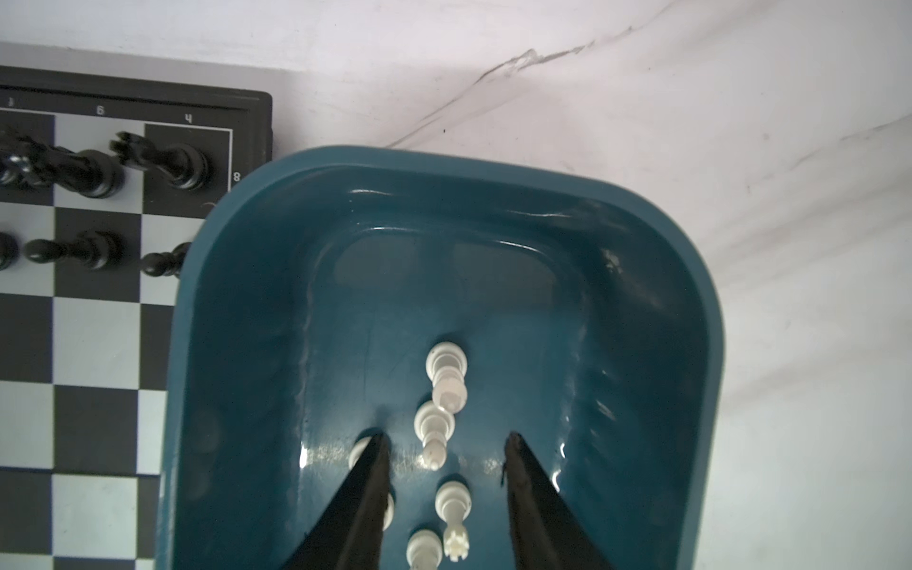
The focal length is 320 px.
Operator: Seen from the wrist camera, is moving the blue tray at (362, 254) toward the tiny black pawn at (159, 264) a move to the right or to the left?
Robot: left
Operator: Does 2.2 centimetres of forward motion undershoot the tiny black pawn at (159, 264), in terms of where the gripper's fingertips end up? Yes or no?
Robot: yes
